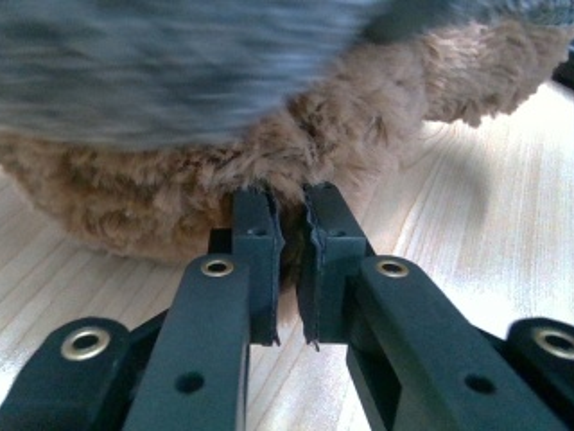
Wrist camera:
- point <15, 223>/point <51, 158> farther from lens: Point <15, 223>.
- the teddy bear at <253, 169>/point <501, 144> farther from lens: Point <501, 144>.
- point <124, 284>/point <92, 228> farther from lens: Point <124, 284>.
